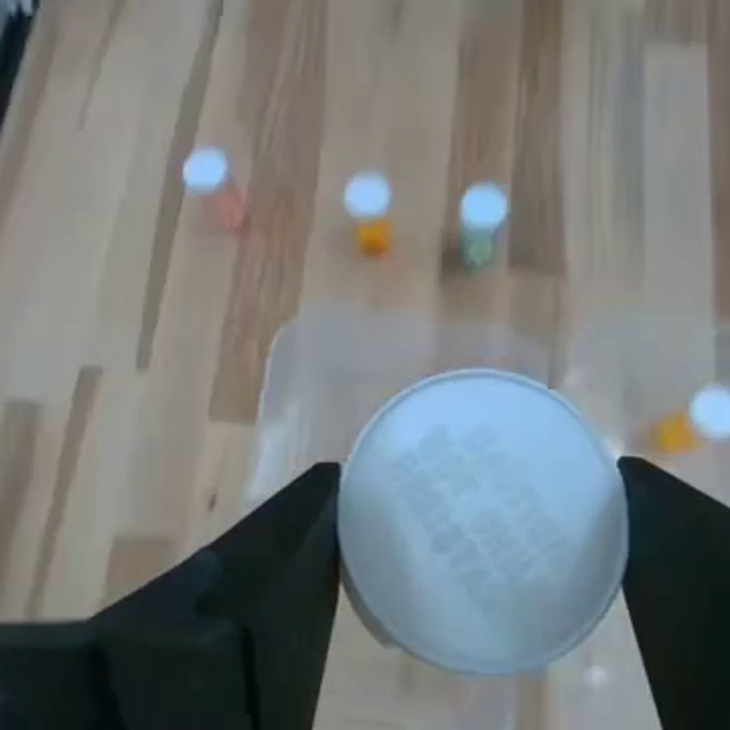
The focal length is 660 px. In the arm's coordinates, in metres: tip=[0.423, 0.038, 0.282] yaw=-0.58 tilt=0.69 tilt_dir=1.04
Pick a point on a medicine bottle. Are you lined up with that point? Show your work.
Medicine bottle: at (485, 516)
Where the gripper would land if lowered straight down: (452, 480)
Gap right in the image ≈ 0.004 m
Gap up in the image ≈ -0.007 m
Image right, in the arm's axes = (cos(yaw), sin(yaw)) = (cos(-0.58), sin(-0.58)) = (0.836, -0.548)
Image up, in the arm's axes = (-sin(yaw), cos(yaw)) = (0.548, 0.836)
Move = gap right * image right + gap up * image up = 0.004 * (0.836, -0.548) + (-0.007) * (0.548, 0.836) = (0.000, -0.008) m
New position = tip + move = (0.423, 0.038) + (0.000, -0.008) = (0.423, 0.030) m
Distance to move = sqrt(0.000^2 + (-0.008)^2) = 0.008 m
Lined up (within 0.02 m)? 0.008 < 0.02, so yes
